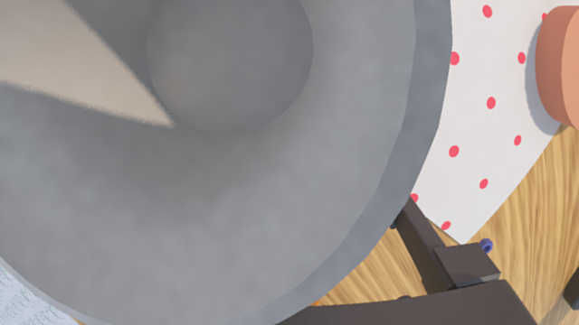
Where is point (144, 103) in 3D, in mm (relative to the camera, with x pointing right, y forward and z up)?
(-53, 93, 22)

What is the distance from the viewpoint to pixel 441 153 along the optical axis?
0.118 metres

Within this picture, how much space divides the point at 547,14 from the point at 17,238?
20.6cm

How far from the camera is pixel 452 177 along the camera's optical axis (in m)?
0.123

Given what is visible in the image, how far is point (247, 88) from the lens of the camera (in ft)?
0.341

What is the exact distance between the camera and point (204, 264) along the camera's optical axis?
0.040 meters

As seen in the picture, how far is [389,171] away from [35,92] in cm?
7.1

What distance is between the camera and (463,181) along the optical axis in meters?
0.123

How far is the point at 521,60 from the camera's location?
99 millimetres

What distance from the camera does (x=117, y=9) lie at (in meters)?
0.067

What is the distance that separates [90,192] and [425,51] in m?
0.065

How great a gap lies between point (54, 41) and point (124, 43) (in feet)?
0.115

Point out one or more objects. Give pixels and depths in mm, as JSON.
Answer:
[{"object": "nut", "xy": [487, 245], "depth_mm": 138}, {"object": "mug", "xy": [194, 157], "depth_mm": 86}]

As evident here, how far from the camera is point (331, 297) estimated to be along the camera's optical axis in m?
0.157

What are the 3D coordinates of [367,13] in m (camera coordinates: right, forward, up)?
(0.008, 0.026, 0.016)
